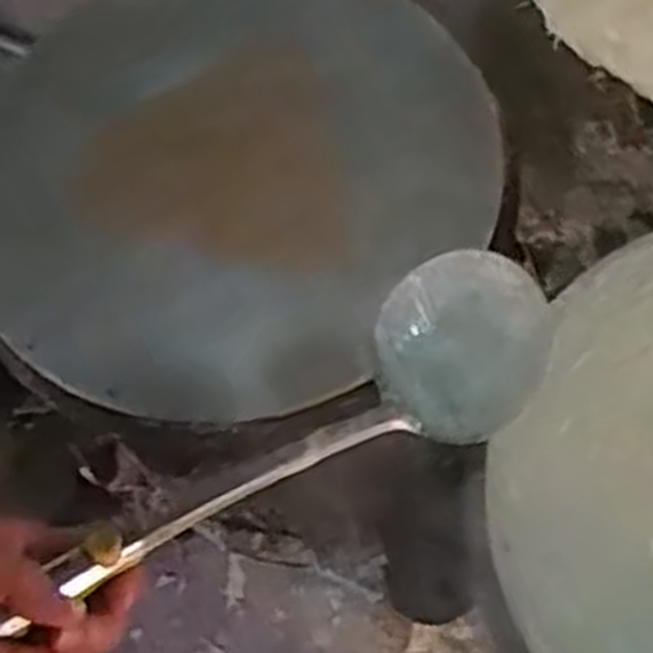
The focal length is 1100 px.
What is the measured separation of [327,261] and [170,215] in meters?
0.125

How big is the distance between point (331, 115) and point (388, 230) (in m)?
0.128

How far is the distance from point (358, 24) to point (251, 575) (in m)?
0.883

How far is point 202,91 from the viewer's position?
874mm

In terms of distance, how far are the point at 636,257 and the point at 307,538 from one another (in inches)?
18.82

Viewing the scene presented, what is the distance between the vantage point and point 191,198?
826mm

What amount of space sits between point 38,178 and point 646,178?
570 millimetres

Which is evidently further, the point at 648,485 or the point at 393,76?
the point at 393,76

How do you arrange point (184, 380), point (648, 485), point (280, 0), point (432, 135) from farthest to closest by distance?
point (280, 0) → point (432, 135) → point (184, 380) → point (648, 485)

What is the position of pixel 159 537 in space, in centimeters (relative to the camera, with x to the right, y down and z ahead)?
(-7.2, 9.0, 48.0)

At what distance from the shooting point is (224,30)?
35.69 inches

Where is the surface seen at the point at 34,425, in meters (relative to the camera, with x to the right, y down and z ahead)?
(-0.306, 0.104, 1.182)

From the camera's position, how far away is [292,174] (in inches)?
32.84

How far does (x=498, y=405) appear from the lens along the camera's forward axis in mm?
559

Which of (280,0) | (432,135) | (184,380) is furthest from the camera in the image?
(280,0)

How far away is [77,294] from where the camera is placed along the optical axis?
2.583 ft

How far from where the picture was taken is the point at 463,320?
568 millimetres

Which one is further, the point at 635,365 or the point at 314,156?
the point at 314,156

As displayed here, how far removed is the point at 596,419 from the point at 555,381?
35mm

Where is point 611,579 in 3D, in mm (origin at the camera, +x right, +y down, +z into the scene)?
(170, 151, 650)

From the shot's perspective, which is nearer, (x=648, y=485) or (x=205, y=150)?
(x=648, y=485)

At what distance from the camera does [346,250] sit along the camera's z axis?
2.572 feet

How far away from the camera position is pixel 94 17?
0.910 metres
